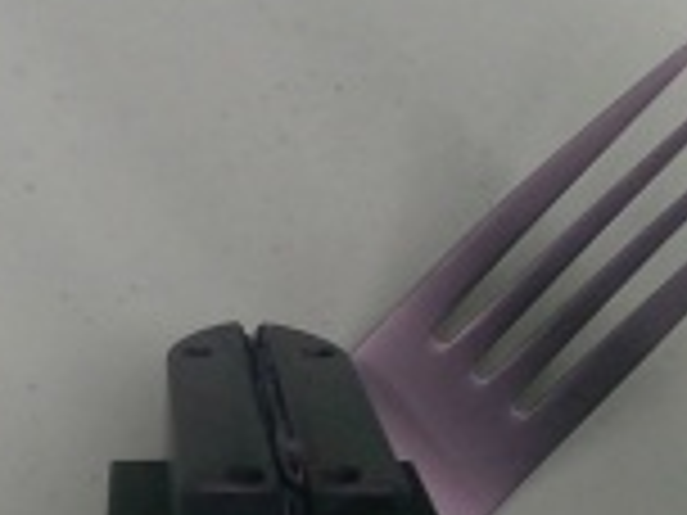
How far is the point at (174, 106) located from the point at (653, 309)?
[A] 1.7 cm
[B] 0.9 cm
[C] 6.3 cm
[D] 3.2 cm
C
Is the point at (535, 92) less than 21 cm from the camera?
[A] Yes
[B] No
A
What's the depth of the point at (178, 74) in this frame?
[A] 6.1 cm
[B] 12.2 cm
B
